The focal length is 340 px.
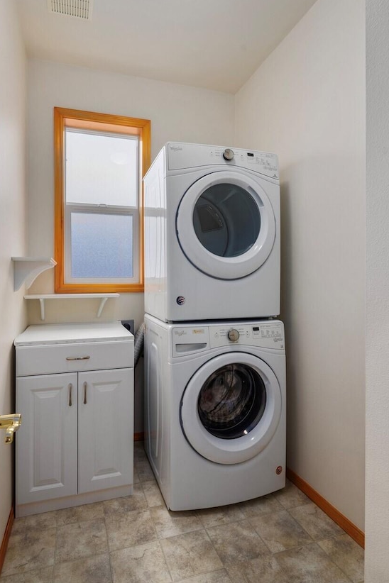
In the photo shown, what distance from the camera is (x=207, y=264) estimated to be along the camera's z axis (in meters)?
1.74

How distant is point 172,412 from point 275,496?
800 mm

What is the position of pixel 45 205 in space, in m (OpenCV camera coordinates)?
(-1.02, -0.59, 2.31)

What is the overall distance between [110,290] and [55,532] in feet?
4.70

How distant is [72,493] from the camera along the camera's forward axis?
1756 mm

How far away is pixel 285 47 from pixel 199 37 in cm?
53

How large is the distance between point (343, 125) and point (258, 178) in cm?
46

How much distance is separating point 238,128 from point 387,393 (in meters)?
2.45

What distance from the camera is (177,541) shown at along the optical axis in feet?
5.10

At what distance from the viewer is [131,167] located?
8.44ft

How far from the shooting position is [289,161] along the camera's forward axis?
2.06 metres

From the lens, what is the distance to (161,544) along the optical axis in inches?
60.4

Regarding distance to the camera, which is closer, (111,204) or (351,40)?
(351,40)

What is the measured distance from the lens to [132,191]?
8.45ft

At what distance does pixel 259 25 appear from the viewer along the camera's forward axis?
6.58 ft

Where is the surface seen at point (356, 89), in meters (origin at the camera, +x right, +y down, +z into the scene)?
(0.73, -0.92, 1.57)

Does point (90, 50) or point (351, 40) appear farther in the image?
point (90, 50)

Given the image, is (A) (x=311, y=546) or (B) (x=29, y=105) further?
(B) (x=29, y=105)

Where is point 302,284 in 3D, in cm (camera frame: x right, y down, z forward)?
(61, -4, 197)

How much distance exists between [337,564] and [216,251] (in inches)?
58.1

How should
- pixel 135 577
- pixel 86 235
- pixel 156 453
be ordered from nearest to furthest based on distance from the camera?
pixel 135 577 < pixel 156 453 < pixel 86 235

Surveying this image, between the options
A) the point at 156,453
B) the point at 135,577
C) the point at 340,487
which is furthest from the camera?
the point at 156,453

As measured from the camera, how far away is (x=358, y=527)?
1.56 m
